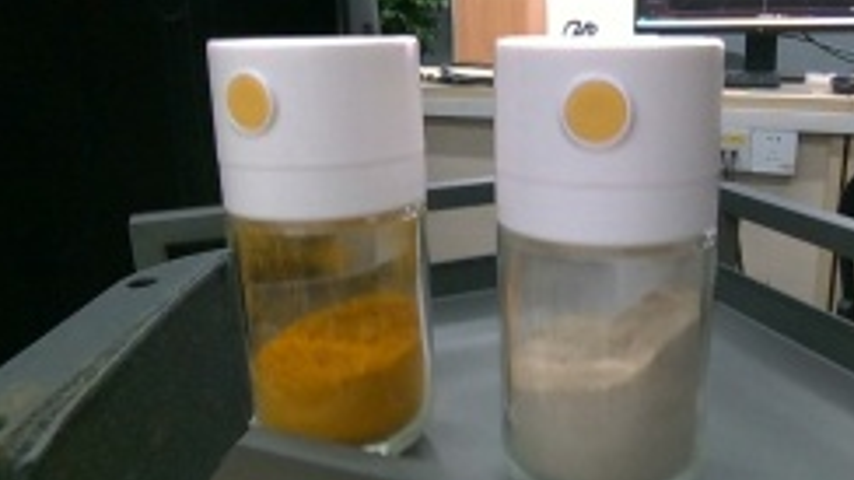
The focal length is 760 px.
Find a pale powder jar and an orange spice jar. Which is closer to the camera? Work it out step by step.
Pale powder jar: pixel (607, 268), depth ≈ 20.4 cm
Orange spice jar: pixel (323, 243), depth ≈ 22.7 cm
Depths: 20.4 < 22.7
Answer: pale powder jar
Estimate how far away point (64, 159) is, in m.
1.460
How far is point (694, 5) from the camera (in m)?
1.838
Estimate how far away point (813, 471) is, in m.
0.262
